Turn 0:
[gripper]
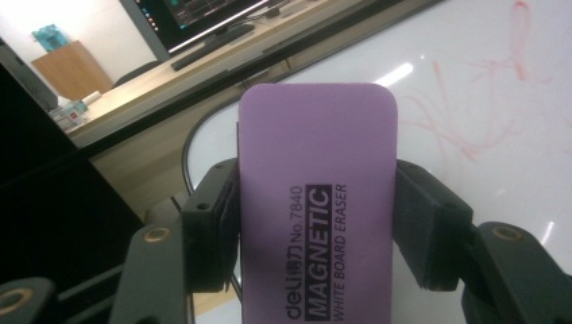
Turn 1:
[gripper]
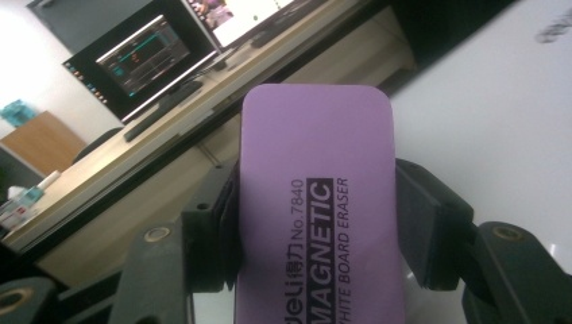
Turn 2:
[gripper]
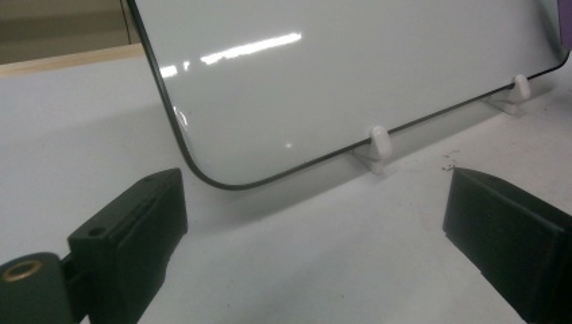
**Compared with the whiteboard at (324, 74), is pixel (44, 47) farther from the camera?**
yes

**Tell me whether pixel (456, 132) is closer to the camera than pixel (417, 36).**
no

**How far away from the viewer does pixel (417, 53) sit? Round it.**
Pixel (417, 53) is at a depth of 22 cm.

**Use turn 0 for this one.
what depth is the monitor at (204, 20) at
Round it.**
The monitor at (204, 20) appears at a camera distance of 158 cm.

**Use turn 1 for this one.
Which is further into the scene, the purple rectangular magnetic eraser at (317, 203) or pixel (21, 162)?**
Of the purple rectangular magnetic eraser at (317, 203) and pixel (21, 162), the camera is farther from pixel (21, 162).

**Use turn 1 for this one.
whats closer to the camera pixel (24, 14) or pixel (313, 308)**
In the comparison between pixel (24, 14) and pixel (313, 308), the closer to the camera is pixel (313, 308).

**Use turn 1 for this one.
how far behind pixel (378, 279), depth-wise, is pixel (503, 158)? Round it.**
Along the optical axis, pixel (503, 158) is offset behind pixel (378, 279) by 3 cm.

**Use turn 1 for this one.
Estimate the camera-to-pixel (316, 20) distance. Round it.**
The camera is separated from pixel (316, 20) by 128 cm.

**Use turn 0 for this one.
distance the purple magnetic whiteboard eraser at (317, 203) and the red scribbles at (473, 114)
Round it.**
The distance of the purple magnetic whiteboard eraser at (317, 203) from the red scribbles at (473, 114) is about 12 cm.

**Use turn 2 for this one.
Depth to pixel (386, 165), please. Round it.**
Along the camera's viewing axis, pixel (386, 165) is 22 cm out.

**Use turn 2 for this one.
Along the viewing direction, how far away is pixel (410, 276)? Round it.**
The range from the camera to pixel (410, 276) is 16 cm.

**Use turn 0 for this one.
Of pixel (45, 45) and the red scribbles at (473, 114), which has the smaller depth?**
Of pixel (45, 45) and the red scribbles at (473, 114), the lower depth value goes to the red scribbles at (473, 114).

